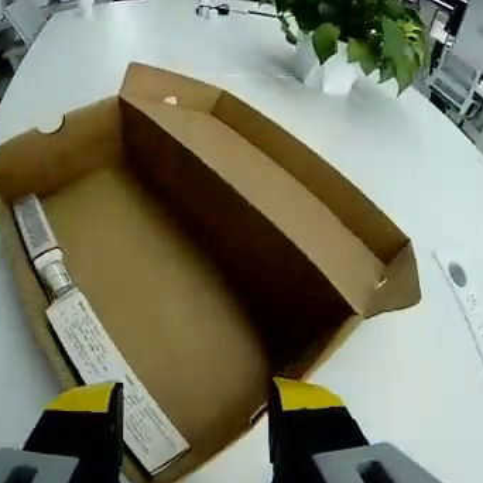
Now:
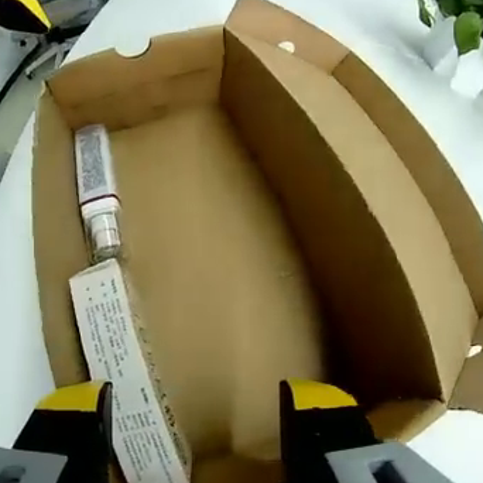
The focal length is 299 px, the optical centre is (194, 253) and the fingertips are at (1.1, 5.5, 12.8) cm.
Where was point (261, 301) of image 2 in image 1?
[195, 304]
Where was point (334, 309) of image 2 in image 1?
[254, 296]
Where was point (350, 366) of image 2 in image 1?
[279, 331]
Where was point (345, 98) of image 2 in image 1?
[224, 130]
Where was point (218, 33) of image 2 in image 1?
[115, 102]
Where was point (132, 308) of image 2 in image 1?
[99, 319]
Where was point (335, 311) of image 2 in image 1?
[255, 297]
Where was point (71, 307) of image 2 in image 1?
[51, 331]
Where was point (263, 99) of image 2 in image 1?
[159, 149]
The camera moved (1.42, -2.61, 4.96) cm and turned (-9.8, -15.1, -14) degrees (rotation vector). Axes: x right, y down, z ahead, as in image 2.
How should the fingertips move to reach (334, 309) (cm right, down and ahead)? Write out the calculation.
In image 1: (254, 296)
Lens distortion: too large to triangulate
Depth by eye ≈ 17.7 cm
Right of the camera ≈ 9.1 cm
Down from the camera ≈ 3.7 cm
Offset = (right, down, depth) - fingertips = (9.1, 3.7, 17.7) - (1.1, 5.5, 12.8) = (8.0, -1.8, 4.9) cm
Between the fingers? no
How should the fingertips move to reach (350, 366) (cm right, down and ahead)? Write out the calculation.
In image 1: (279, 331)
Lens distortion: too large to triangulate
Depth by eye ≈ 16.4 cm
Right of the camera ≈ 10.1 cm
Down from the camera ≈ 7.3 cm
Offset = (right, down, depth) - fingertips = (10.1, 7.3, 16.4) - (1.1, 5.5, 12.8) = (9.0, 1.8, 3.6) cm
Between the fingers? no
